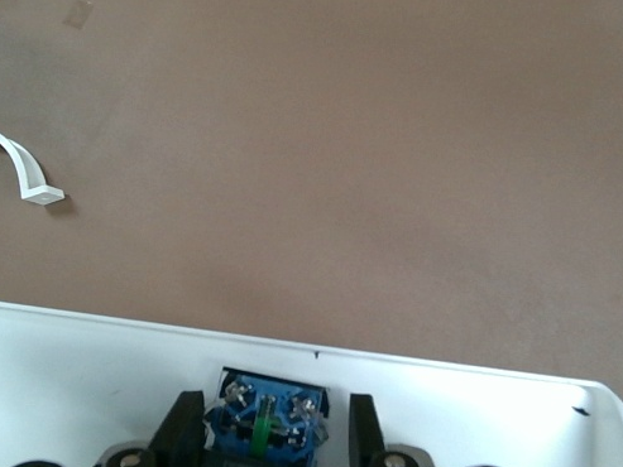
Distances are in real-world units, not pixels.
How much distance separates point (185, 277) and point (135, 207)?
0.08 meters

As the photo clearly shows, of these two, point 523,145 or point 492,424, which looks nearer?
point 492,424

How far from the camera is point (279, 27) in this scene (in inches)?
18.00

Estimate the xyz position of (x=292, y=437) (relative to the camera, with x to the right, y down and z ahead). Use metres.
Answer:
(-0.006, 0.064, 0.151)

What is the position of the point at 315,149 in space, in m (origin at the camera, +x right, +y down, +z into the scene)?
(0.003, -0.072, 0.424)

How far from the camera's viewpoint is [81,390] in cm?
18.6

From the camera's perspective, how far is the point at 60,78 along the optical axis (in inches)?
18.70

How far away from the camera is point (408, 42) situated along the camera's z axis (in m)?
0.44

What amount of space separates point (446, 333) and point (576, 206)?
0.477ft

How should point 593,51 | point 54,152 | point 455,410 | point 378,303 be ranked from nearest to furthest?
1. point 455,410
2. point 378,303
3. point 593,51
4. point 54,152

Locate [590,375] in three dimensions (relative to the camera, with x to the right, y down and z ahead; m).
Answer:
(0.206, 0.105, 0.356)

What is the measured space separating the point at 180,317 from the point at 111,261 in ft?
0.27

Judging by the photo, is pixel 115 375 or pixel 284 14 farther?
pixel 284 14

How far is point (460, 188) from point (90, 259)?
1.059ft

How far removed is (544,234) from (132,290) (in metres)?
0.34

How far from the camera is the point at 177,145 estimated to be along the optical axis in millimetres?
442

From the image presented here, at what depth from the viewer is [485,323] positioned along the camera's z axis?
0.37 m

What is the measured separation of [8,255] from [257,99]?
266mm

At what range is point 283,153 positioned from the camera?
42.7cm

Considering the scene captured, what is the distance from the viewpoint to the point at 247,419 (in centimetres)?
15.3

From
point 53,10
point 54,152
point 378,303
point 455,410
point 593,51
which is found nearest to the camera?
point 455,410

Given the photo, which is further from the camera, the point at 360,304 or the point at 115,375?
the point at 360,304

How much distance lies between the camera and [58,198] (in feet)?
1.45
